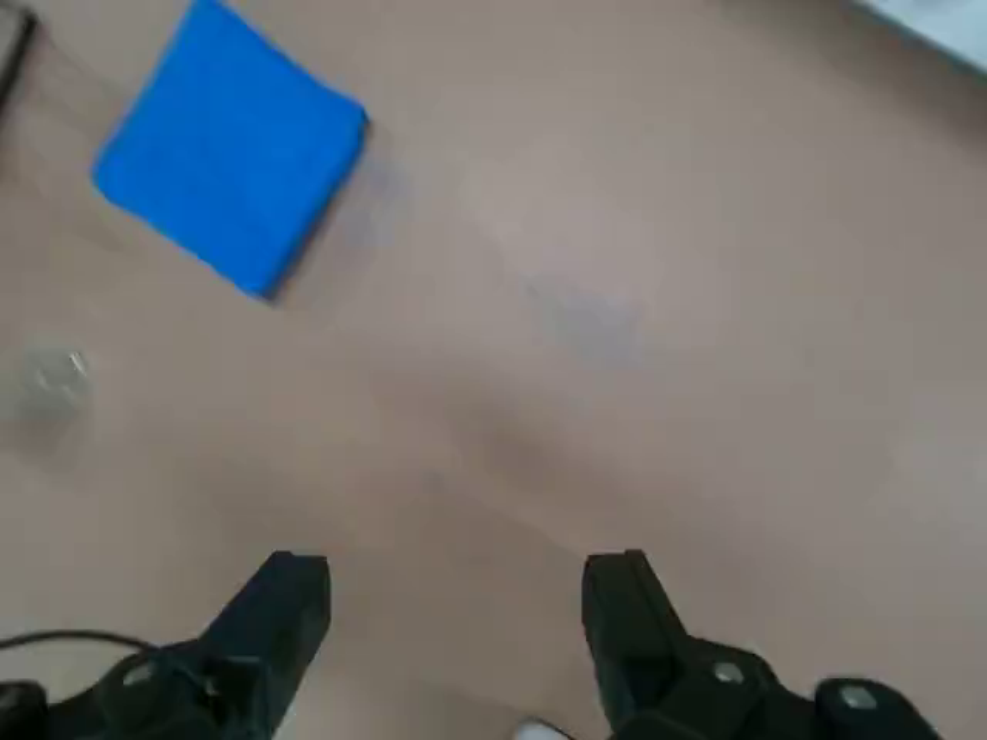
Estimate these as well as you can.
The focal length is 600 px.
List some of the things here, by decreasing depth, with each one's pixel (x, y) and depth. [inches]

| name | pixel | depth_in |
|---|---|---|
| clear plastic object | [47, 383] | 22.1 |
| light blue object | [232, 151] | 19.5 |

